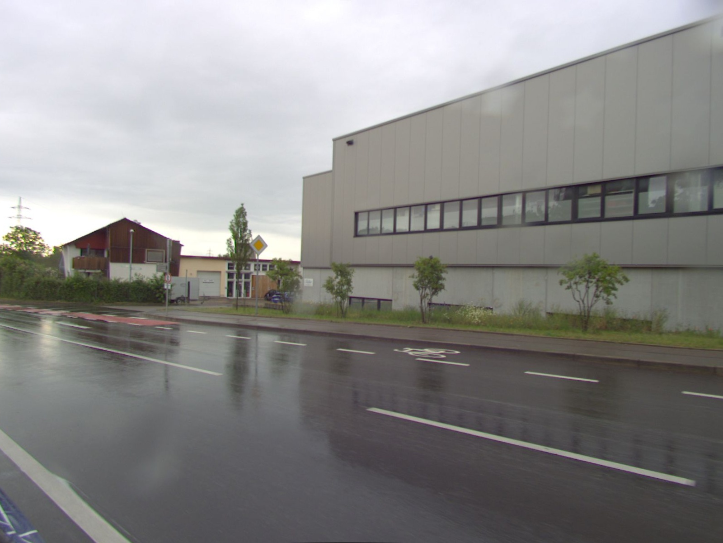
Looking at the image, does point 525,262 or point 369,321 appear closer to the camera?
point 369,321

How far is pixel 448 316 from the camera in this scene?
15759 mm

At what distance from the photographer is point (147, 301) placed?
3898 centimetres

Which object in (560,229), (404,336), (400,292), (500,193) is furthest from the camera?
(400,292)

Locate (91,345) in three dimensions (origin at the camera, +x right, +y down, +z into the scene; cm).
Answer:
(-617, 164, 1011)

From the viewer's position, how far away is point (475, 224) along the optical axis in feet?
65.8

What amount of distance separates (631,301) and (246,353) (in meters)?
21.4

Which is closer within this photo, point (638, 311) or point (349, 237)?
point (638, 311)

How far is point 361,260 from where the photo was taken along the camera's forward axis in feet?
82.1

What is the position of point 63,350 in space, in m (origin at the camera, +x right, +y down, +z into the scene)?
(-6.37, 1.63, 9.45)

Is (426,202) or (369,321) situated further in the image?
(426,202)

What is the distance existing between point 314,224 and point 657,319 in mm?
26520

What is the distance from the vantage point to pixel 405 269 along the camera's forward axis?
2284 cm

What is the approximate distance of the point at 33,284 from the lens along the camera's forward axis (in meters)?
37.1

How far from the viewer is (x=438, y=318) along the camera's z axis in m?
16.2

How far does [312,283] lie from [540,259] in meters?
22.0

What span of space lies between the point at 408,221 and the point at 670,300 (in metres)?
11.9

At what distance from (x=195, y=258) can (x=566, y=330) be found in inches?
1854

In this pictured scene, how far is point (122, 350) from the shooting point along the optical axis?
4705 centimetres

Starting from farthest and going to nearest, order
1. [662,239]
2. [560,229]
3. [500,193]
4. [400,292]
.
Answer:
1. [400,292]
2. [500,193]
3. [560,229]
4. [662,239]

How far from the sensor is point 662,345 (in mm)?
9211

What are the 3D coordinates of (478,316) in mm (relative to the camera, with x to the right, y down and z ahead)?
(3792, 1425, 14777)

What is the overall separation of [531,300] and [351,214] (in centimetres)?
1141
